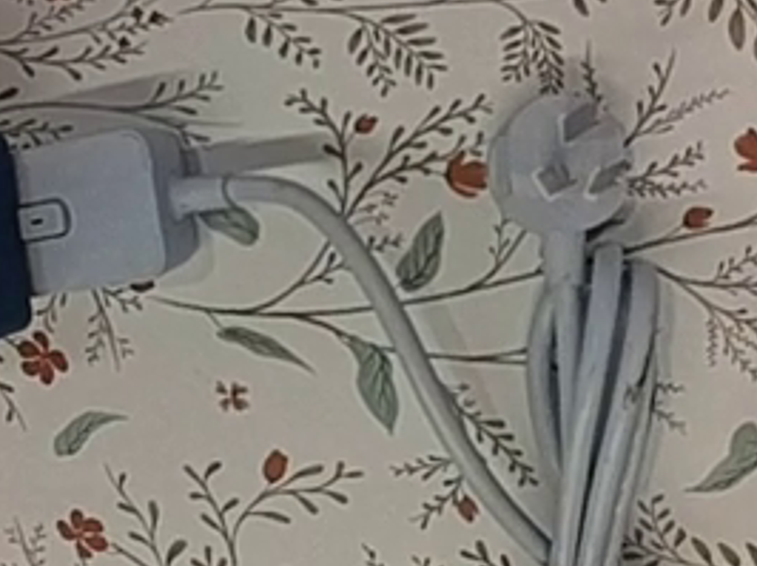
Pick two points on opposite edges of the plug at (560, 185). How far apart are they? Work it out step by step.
Actual size ≈ 3.6 cm
Endpoints: (560, 98), (560, 234)
Apparent size = 234 - 98 = 136 px
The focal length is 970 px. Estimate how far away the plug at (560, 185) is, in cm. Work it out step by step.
Distance = focal length × actual size / apparent size = 970 × 3.6 / 136 = 25.7 cm
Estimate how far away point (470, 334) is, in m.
0.281
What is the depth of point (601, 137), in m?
0.251
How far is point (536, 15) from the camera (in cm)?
26.2
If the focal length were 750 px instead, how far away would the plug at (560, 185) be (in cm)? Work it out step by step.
Distance = focal length × actual size / apparent size = 750 × 3.6 / 136 = 19.9 cm
